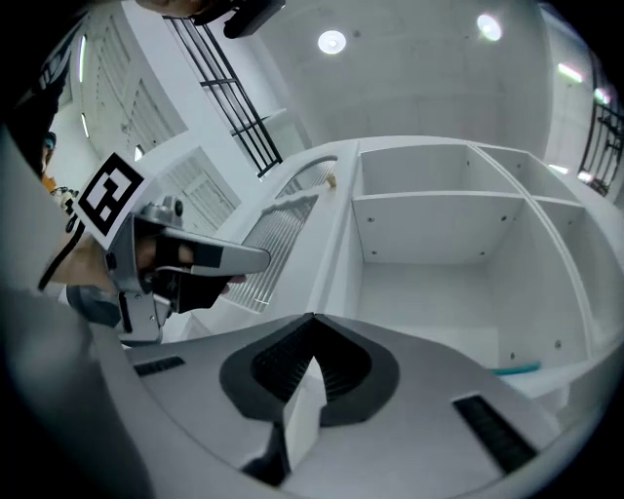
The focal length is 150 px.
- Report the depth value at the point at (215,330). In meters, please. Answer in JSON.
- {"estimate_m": 0.172}
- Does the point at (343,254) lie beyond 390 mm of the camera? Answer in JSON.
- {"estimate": false}
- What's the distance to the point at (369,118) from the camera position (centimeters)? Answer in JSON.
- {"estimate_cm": 242.7}
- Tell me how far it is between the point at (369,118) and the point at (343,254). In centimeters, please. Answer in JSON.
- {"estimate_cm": 363.5}
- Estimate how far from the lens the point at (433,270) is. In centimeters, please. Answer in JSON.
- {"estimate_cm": 34.5}
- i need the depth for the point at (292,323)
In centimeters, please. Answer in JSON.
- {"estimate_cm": 9.2}
